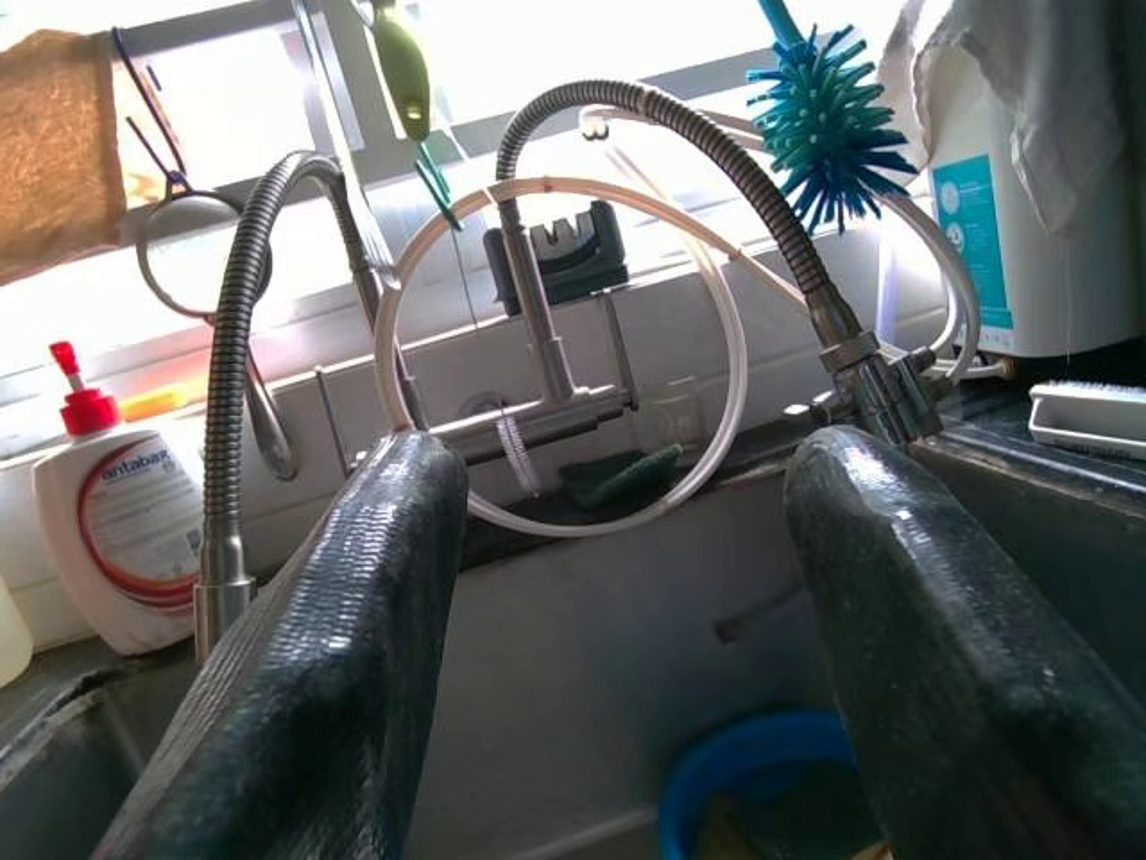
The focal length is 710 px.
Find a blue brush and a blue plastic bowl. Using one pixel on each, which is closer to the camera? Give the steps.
Blue brush: pixel (821, 126), depth ≈ 31.5 cm
Blue plastic bowl: pixel (761, 751), depth ≈ 46.9 cm
Depths: 31.5 < 46.9
Closer: blue brush
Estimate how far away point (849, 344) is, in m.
0.30
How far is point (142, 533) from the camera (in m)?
0.42
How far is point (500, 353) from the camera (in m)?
0.49
